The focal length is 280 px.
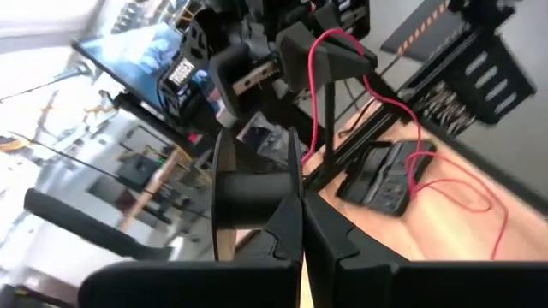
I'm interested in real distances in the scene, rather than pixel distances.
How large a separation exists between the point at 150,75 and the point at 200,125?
1.955ft

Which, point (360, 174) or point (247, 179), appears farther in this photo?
point (360, 174)

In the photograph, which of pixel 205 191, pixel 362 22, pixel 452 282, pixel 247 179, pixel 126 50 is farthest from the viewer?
pixel 205 191

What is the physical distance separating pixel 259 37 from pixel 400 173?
37.6cm

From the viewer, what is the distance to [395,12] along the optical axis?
3.071m

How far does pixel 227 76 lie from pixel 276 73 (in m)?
0.050

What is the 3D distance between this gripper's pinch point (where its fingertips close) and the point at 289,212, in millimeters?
27

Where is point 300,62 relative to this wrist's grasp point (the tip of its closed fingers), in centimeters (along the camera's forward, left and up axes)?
(14.1, -1.2, 10.5)

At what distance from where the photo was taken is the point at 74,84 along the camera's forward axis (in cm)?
394.3

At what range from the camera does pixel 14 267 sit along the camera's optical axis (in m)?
3.681

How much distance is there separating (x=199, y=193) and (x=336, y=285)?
3.072 m

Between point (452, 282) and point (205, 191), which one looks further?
point (205, 191)

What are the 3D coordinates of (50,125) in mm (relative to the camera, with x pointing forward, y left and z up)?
(3893, 3198, 445)

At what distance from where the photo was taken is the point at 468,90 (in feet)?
1.988

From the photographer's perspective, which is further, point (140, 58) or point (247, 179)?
point (140, 58)

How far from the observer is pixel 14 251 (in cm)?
370.9

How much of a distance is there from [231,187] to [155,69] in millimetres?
1133

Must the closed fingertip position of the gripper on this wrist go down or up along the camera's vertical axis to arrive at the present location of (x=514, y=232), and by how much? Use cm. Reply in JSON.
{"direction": "down", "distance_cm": 7.3}

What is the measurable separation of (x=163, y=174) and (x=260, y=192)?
308.2 cm

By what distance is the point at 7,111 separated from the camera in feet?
10.463

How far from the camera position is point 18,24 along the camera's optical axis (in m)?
2.834

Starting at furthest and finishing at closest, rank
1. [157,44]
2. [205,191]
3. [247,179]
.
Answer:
1. [205,191]
2. [157,44]
3. [247,179]

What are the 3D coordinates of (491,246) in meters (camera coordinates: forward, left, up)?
(0.342, -0.269, -0.113)

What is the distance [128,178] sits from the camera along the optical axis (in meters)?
3.729

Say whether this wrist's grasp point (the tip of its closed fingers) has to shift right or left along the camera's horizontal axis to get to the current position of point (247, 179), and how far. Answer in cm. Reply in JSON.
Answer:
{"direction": "left", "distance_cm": 2.3}

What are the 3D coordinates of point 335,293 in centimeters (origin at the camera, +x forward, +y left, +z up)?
(6.3, -1.4, -3.1)

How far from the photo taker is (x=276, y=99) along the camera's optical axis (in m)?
1.071
